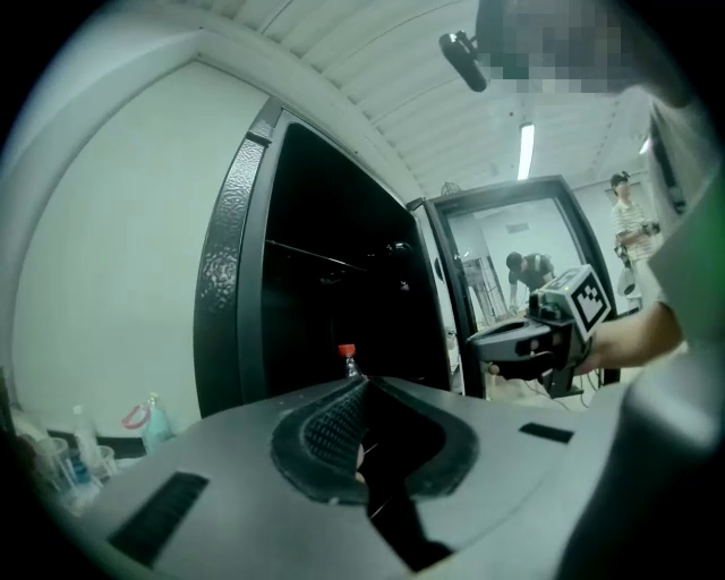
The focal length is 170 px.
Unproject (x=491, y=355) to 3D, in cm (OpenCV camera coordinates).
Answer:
(16.0, 8.3, 17.9)

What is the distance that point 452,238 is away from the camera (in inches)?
13.65

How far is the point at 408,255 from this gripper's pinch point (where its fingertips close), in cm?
31.4

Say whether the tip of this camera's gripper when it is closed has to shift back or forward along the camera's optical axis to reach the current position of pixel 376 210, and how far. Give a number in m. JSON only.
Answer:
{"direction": "forward", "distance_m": 0.210}

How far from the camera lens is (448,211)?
0.355m

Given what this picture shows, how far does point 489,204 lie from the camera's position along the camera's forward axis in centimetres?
32.2

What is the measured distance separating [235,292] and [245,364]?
4.1cm

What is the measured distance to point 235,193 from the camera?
9.3 cm

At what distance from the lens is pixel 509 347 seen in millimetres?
165

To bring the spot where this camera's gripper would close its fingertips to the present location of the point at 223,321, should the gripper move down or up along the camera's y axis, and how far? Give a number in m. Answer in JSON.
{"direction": "up", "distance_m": 0.036}

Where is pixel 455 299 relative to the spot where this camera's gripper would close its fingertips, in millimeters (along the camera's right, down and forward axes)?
(171, -33, 201)

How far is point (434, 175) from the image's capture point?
233.7 centimetres

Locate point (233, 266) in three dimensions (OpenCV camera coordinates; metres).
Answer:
(-0.078, -0.013, 0.087)

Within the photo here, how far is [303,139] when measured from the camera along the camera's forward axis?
0.171 metres

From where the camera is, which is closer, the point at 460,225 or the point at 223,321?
the point at 223,321

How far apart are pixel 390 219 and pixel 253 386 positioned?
365 mm

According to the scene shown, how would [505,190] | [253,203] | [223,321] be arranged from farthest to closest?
[505,190] > [253,203] > [223,321]

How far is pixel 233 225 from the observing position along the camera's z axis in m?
0.091

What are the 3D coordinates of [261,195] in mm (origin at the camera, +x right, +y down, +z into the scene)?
(-80, -72, 110)

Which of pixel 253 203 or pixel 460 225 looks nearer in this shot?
pixel 253 203

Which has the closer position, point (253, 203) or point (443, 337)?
point (253, 203)

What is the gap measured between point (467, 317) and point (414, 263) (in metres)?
0.161

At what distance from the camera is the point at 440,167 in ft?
7.163

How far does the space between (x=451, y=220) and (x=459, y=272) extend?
5.04 inches

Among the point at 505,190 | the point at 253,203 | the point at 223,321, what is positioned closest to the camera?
the point at 223,321

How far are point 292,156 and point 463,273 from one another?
367 mm

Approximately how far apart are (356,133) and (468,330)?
2.034m
